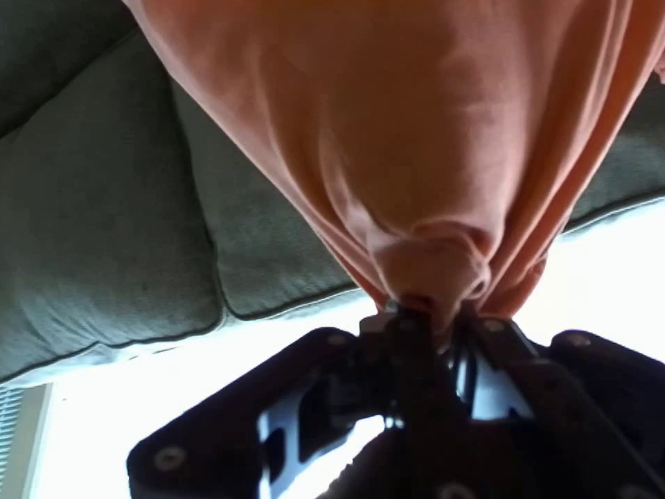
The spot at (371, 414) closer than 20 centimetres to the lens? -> yes
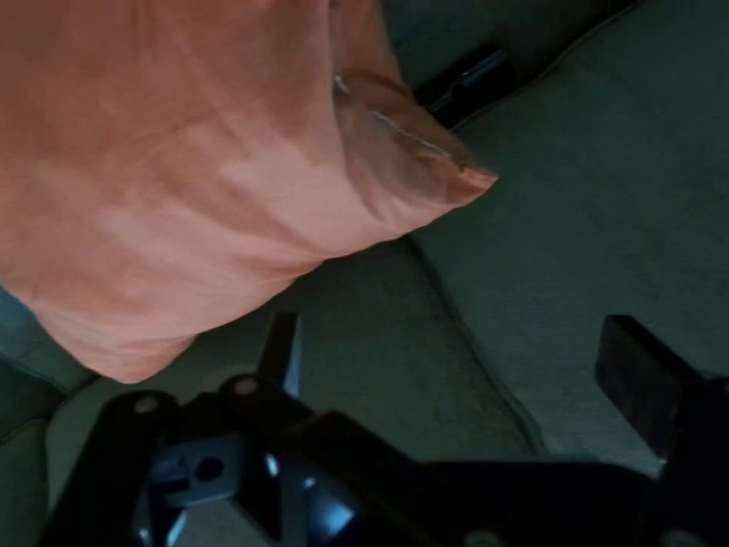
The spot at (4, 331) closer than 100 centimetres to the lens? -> yes
